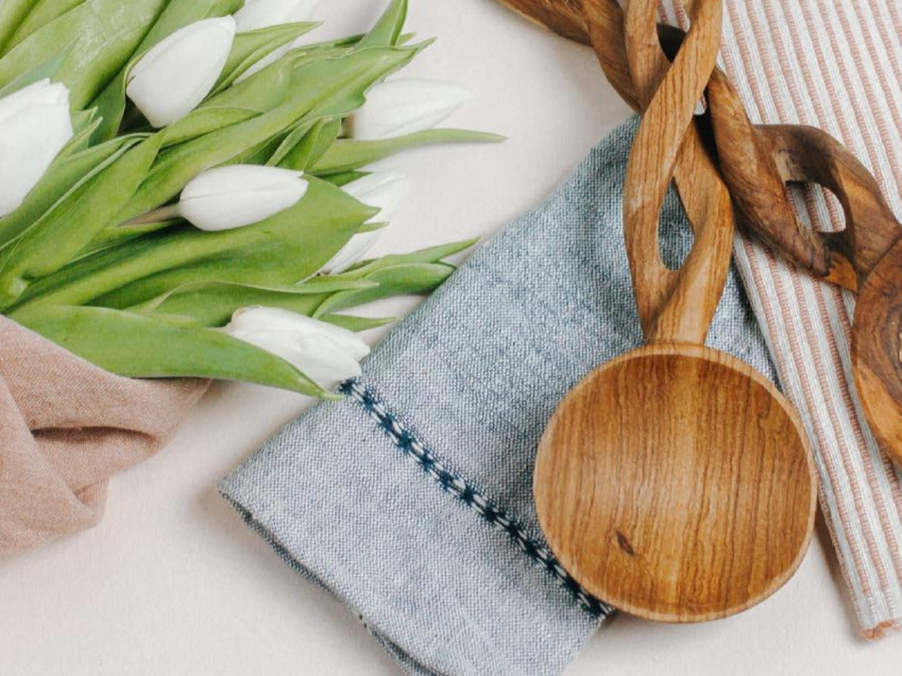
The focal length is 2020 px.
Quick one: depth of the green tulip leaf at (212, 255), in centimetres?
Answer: 67.9 cm
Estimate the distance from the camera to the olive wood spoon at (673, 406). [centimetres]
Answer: 67.7 cm
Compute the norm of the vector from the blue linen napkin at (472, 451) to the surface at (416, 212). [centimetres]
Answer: 9.5 cm
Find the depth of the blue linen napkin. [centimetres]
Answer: 70.4 cm
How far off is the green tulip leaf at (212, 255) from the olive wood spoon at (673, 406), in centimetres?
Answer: 16.3 cm
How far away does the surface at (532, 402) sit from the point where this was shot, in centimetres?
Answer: 71.0 cm
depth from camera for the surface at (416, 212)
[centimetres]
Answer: 74.7 cm
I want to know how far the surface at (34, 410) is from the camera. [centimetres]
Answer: 65.0 cm
